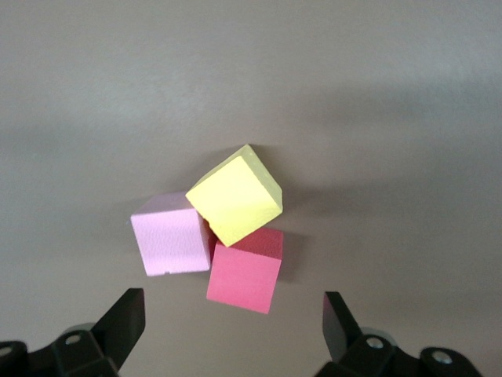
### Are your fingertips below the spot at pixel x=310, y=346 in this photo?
No.

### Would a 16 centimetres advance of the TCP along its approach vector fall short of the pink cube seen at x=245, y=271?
No.

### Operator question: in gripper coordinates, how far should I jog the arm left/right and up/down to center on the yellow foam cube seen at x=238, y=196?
Move 0.3 centimetres to the left and 5.0 centimetres up.

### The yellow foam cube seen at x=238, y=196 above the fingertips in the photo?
Yes.

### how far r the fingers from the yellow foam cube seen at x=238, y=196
I'd put it at 10.5 centimetres.

